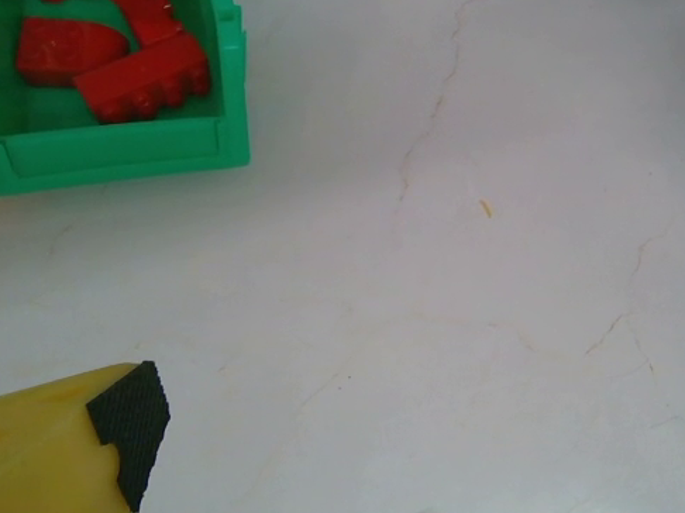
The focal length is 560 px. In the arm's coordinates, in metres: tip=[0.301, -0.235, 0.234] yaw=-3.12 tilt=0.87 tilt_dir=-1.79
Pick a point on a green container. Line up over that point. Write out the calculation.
Green container: at (37, 136)
Spot straight below the gripper: (319, 404)
Offset right in the picture ≈ -0.140 m
Offset up in the picture ≈ 0.113 m
Picture right, in the arm's axes = (cos(yaw), sin(yaw)) = (cos(-3.12), sin(-3.12)) = (-1.000, -0.022)
Picture up, in the arm's axes = (-sin(yaw), cos(yaw)) = (0.022, -1.000)
Move = offset right × picture right + offset up × picture up = -0.140 × (-1.000, -0.022) + 0.113 × (0.022, -1.000) = (0.142, -0.110) m
Goal = tip + move = (0.301, -0.235) + (0.142, -0.110) = (0.443, -0.345) m
Distance to move = √(0.142² + (-0.110)²) = 0.180 m
Lined up before moving (within 0.02 m)? 0.180 ≥ 0.02, so no
